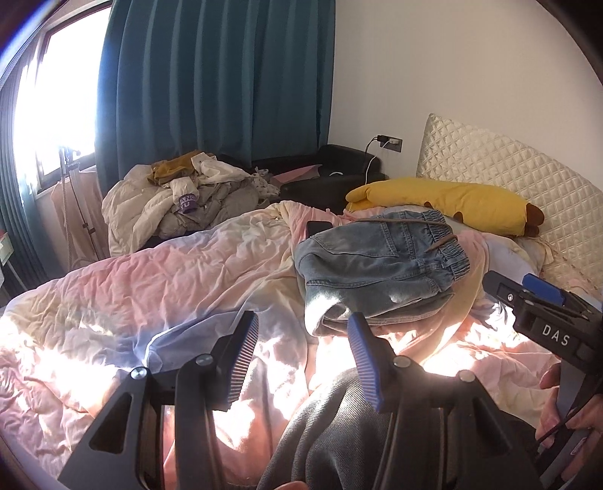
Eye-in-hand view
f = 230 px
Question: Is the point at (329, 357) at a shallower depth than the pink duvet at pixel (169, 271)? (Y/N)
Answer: Y

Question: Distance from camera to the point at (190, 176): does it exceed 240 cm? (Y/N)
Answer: N

